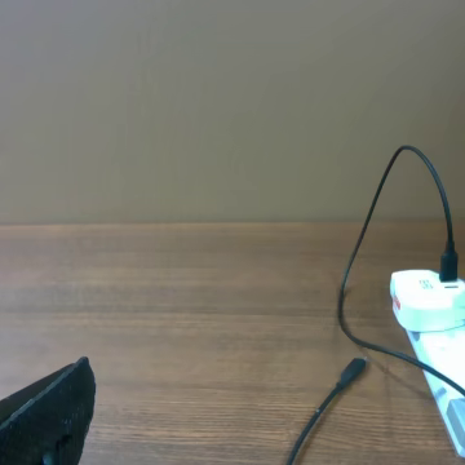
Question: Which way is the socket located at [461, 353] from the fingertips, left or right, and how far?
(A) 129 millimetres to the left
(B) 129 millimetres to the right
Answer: B

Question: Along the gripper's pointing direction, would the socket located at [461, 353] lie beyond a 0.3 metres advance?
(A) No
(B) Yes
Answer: A

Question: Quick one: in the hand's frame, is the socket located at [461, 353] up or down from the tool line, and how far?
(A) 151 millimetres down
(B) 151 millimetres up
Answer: A

